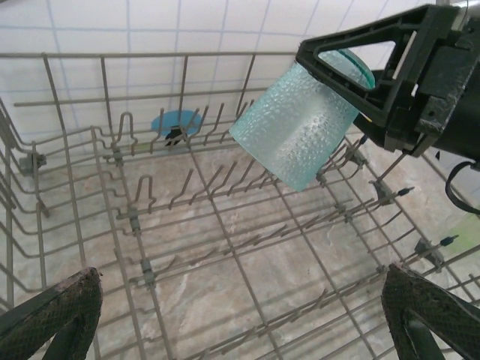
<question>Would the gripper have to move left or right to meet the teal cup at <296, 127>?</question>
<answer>Right</answer>
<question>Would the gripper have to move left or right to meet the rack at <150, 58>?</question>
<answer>Left</answer>
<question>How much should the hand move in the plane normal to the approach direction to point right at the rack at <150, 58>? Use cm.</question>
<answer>Left 12.5 cm, up 3.8 cm</answer>
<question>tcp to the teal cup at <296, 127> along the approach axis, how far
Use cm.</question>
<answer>13.6 cm</answer>
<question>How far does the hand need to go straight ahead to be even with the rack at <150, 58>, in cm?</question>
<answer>36.5 cm</answer>
